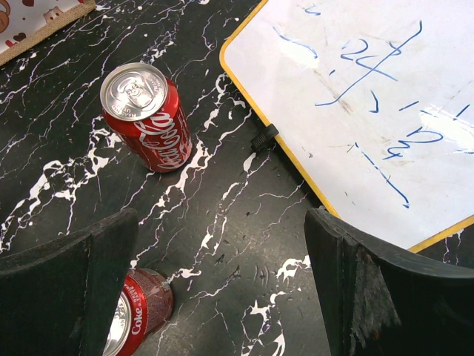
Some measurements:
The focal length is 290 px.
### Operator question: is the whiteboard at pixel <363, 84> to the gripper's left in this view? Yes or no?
no

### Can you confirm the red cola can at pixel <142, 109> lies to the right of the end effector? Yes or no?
no

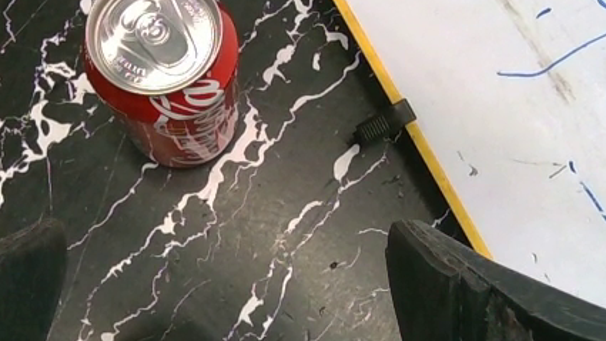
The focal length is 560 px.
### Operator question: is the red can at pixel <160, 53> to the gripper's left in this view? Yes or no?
yes

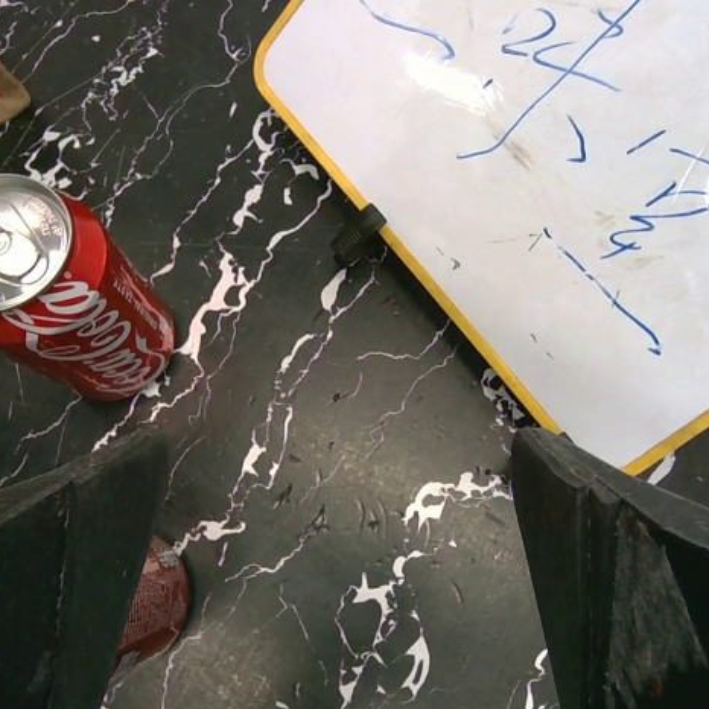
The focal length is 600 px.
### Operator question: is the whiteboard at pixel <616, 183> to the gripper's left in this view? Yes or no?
no

